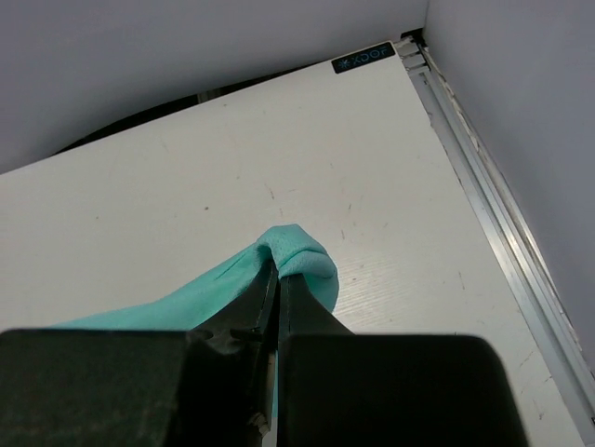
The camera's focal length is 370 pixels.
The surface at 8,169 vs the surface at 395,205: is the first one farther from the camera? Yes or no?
yes
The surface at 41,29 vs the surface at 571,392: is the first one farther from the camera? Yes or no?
yes
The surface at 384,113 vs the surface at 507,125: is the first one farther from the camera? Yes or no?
yes
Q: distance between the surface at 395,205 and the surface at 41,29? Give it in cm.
57.1
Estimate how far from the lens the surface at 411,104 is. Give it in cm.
59.7
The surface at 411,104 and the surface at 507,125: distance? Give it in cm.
15.4
